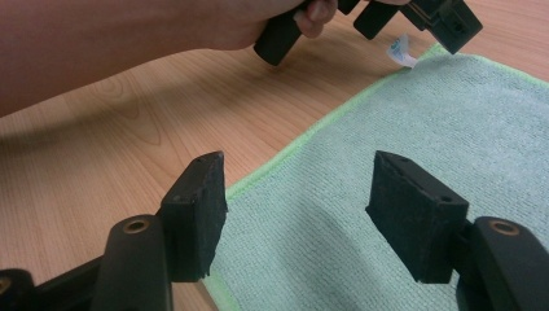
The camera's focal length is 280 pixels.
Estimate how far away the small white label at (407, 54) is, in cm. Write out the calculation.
Physical size ~ 2.3 cm
Edge pixels: (395, 42), (415, 62)
Size in pixels = sqrt((415 - 395)**2 + (62 - 42)**2) = 28 px
Depth = focal length * physical size / size in pixels = 280 * 2.3 / 28 = 23.0 cm
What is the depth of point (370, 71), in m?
0.226
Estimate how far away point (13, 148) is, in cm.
20.0
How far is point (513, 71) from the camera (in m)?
0.211
